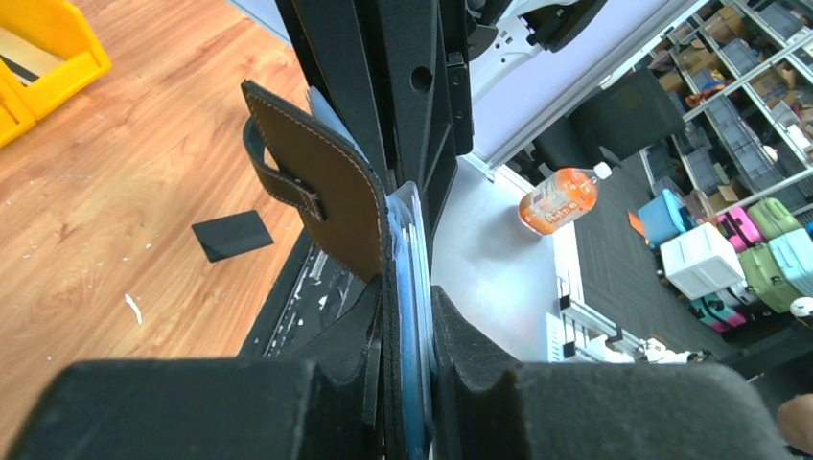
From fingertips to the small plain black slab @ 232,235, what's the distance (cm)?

41.9 centimetres.

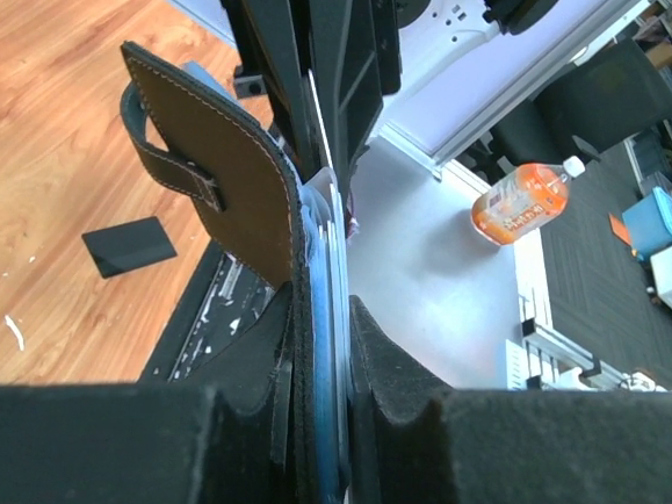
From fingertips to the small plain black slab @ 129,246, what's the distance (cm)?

42.3 centimetres.

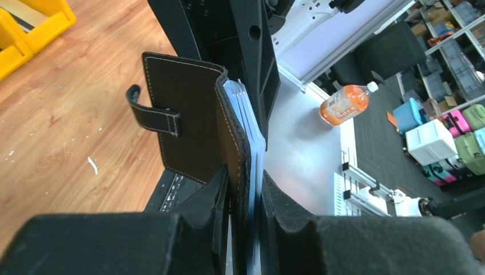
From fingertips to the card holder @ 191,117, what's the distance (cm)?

5.7 centimetres.

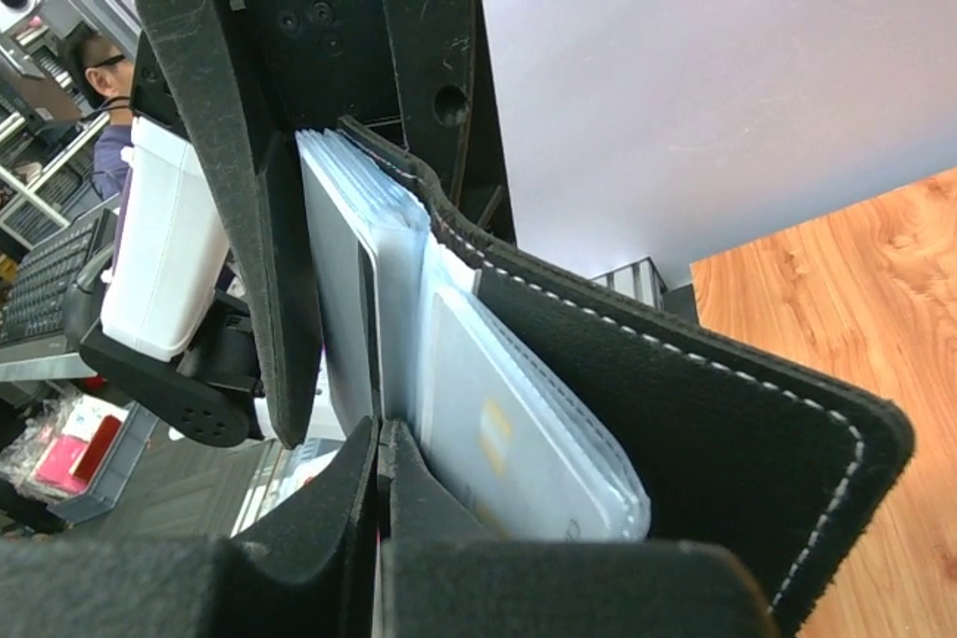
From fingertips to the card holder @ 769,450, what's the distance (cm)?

9.1 centimetres.

